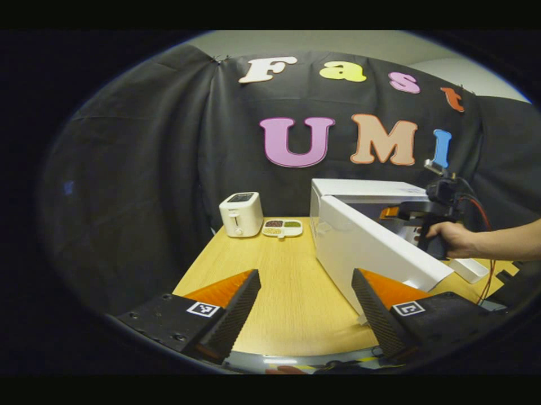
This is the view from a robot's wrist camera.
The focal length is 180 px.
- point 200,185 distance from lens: 831 millimetres.
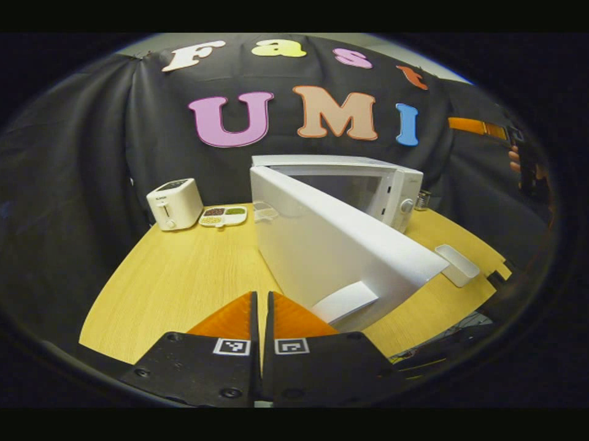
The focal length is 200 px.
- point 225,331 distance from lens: 83 millimetres.
